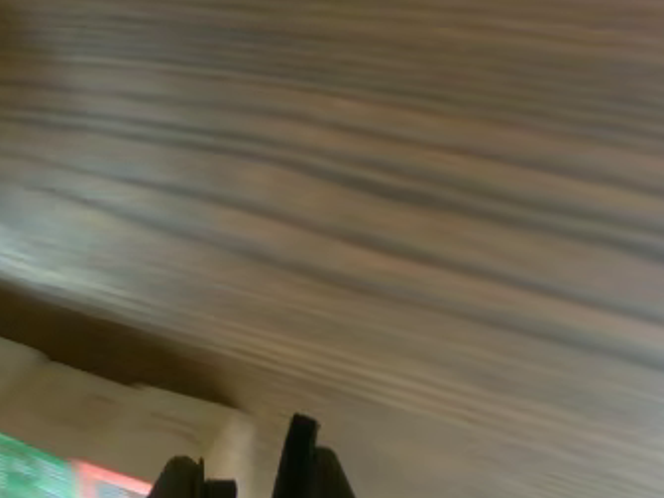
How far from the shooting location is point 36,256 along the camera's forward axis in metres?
0.15

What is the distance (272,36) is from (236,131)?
0.065ft

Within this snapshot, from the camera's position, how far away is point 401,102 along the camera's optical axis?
11.9cm

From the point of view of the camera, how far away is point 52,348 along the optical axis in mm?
166

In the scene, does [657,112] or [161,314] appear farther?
[161,314]

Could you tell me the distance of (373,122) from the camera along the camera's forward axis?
12.2 cm

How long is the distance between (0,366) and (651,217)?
0.15 m

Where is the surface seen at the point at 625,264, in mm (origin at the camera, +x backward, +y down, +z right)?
(-122, 3, 49)

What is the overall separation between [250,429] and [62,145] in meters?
0.08

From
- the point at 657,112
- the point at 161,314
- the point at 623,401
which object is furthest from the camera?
the point at 161,314

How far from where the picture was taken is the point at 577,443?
5.41 inches

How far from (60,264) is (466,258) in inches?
3.82

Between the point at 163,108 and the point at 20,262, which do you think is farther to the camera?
the point at 20,262

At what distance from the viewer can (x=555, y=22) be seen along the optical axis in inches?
4.30

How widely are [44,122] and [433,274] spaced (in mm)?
92

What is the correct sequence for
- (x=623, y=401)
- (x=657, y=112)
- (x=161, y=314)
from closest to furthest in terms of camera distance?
1. (x=657, y=112)
2. (x=623, y=401)
3. (x=161, y=314)

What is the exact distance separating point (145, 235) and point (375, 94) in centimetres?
6.1

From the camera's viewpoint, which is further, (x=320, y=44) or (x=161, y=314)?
(x=161, y=314)

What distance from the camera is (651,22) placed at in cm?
10.7

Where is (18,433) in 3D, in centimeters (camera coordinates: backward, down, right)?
(-14.0, 4.4, -7.3)

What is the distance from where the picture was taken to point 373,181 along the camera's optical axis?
0.414 feet

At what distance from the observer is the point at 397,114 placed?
12.0 centimetres

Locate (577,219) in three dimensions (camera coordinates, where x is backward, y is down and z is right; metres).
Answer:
(-0.120, -0.005, 0.041)
